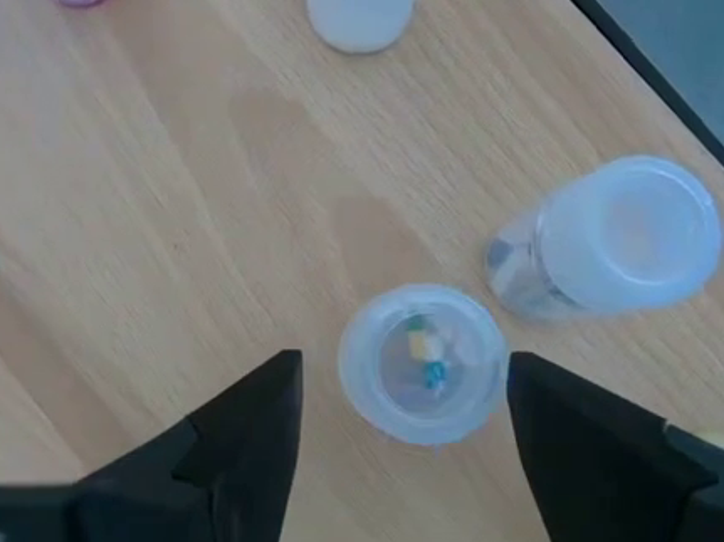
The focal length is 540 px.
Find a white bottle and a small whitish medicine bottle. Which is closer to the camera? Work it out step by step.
White bottle: pixel (360, 14), depth ≈ 15.8 cm
Small whitish medicine bottle: pixel (610, 252), depth ≈ 10.9 cm
Compare the depths: 10.9 < 15.8
Answer: small whitish medicine bottle
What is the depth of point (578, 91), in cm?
17.1
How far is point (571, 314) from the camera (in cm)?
15.1
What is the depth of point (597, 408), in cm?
7.8
